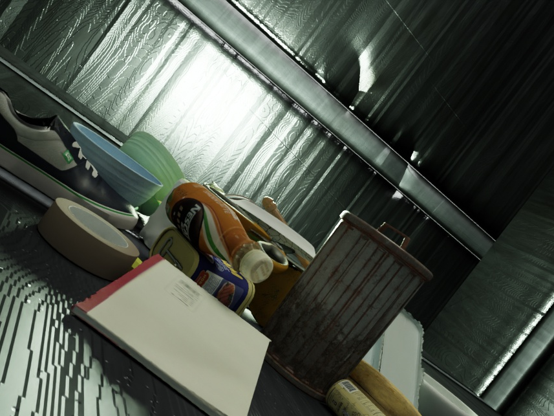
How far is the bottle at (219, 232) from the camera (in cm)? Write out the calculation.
Edges: (174, 187), (266, 279)
True span: about 14.7 cm
Span in pixels = sqrt((266 - 174)^2 + (279 - 187)^2) = 130 px
Focal length: about 590 px
Distance from the camera = focal length * true span / span in pixels = 590 * 14.7 / 130 = 66.7 cm
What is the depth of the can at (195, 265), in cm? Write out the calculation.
Edges: (158, 237), (251, 301)
True span: about 13.8 cm
Span in pixels = sqrt((251 - 158)^2 + (301 - 237)^2) = 113 px
Distance from the camera = focal length * true span / span in pixels = 590 * 13.8 / 113 = 72.1 cm
